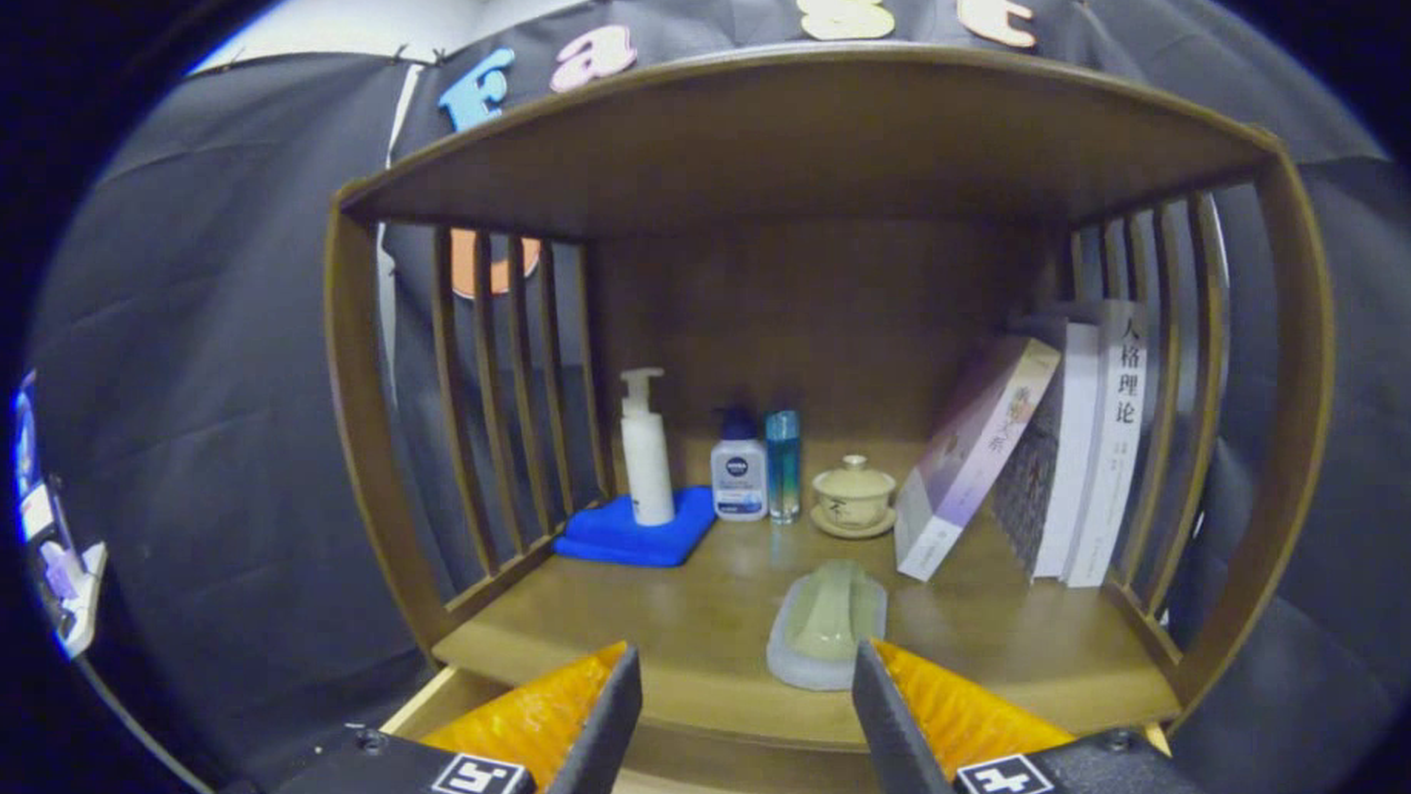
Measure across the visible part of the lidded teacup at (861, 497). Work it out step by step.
Real span ≈ 7.6 cm
Opposite edges: (813, 497), (891, 497)
Span in the image = 891 − 813 = 78 px
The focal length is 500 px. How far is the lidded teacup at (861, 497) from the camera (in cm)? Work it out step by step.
Distance from the camera = focal length × real span / span in the image = 500 × 7.6 / 78 = 48.7 cm
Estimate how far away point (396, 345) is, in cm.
94.4
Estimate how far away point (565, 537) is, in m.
0.480
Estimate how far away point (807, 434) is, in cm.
54.2
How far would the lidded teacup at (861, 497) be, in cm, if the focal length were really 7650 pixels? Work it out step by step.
Distance from the camera = focal length × real span / span in the image = 7650 × 7.6 / 78 = 745.4 cm
